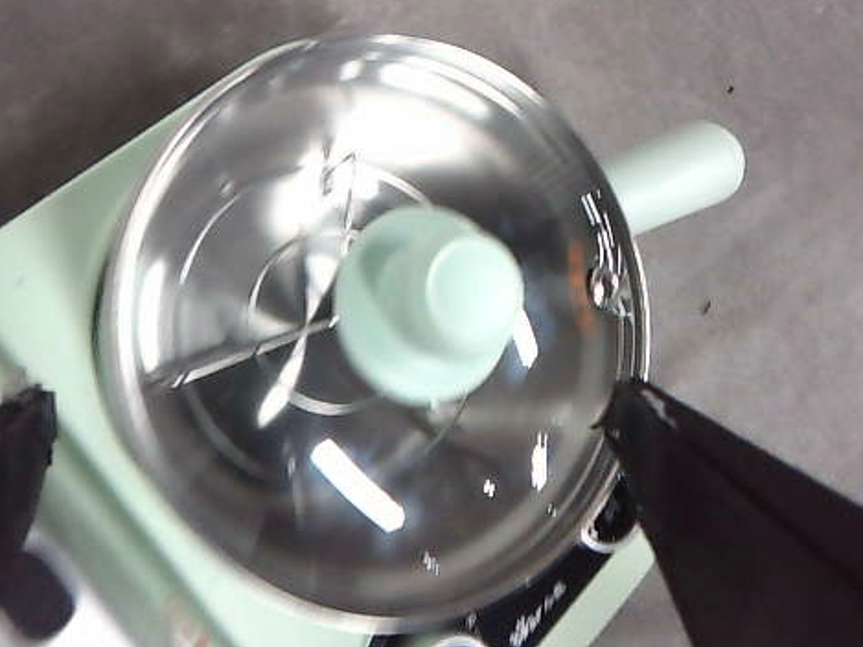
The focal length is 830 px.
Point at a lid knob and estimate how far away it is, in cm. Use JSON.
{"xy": [433, 315], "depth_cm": 18.8}
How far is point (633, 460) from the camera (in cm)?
11.4
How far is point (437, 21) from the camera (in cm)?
42.0
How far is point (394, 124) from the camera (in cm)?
25.7
